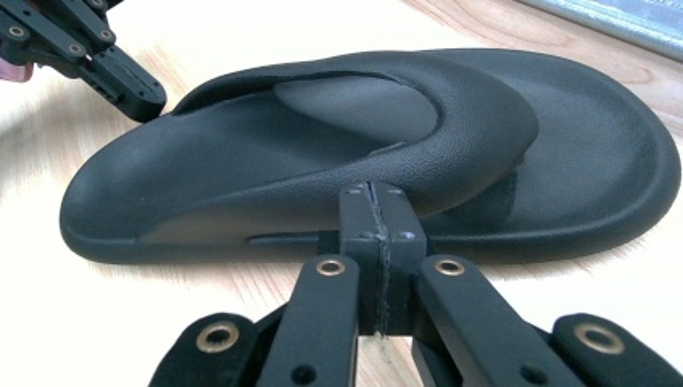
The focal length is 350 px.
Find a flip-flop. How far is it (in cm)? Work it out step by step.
Position in the image: (215, 184)
Edges: (92, 158), (675, 153)
Apparent size = sqrt((675 - 92)^2 + (158 - 153)^2) = 583 px
Real size ≈ 26.5 cm
Distance from the camera = focal length * real size / apparent size = 350 * 26.5 / 583 = 15.9 cm
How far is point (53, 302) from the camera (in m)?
0.19
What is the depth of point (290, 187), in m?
0.12
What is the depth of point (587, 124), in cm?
14.2
